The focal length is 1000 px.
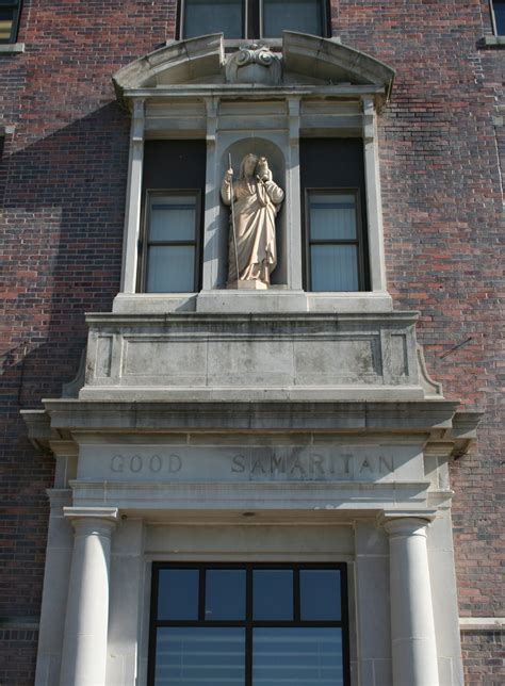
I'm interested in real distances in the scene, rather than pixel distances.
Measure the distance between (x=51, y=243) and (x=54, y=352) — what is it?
5.16 ft

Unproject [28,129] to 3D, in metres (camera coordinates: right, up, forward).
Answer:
(-3.18, 3.03, 14.10)

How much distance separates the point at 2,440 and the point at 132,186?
3742 millimetres

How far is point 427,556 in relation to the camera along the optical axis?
11.2 meters

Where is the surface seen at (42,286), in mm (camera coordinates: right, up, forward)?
(-2768, 750, 13094)

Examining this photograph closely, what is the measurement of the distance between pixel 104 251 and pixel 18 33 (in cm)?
405

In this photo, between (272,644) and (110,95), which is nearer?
(272,644)

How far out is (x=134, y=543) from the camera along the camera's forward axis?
451 inches

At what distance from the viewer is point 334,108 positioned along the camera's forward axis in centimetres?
1369

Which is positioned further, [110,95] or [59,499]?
[110,95]

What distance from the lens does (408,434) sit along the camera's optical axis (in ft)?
37.1

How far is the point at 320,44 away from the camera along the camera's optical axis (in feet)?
44.8

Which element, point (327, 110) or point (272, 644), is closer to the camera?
point (272, 644)

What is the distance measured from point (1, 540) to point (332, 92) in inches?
286

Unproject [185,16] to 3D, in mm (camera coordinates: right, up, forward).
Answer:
(-1008, 4944, 15070)

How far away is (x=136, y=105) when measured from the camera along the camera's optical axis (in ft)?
44.7

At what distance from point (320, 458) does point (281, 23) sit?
7151 mm

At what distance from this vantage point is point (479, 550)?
11500 millimetres

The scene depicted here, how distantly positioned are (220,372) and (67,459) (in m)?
2.08

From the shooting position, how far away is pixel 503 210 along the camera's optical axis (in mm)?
13336

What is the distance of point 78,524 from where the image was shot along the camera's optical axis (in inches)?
439
